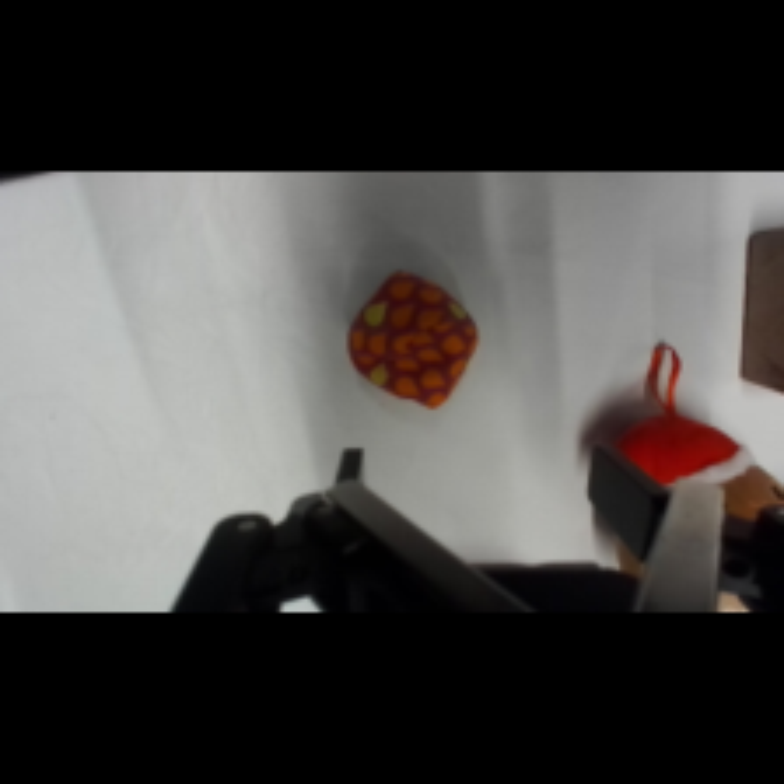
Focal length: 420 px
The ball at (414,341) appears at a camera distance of 8 in.
